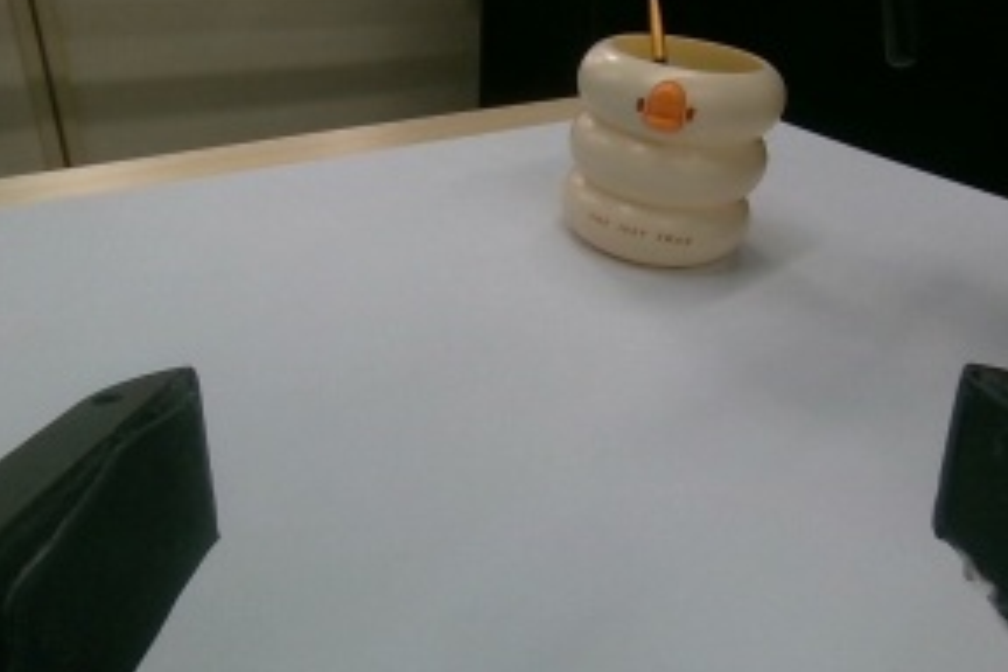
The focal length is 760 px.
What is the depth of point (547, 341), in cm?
32.4
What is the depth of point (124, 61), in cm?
139.3
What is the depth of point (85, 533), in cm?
6.6
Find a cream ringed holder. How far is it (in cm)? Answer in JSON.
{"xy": [666, 155], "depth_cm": 35.6}
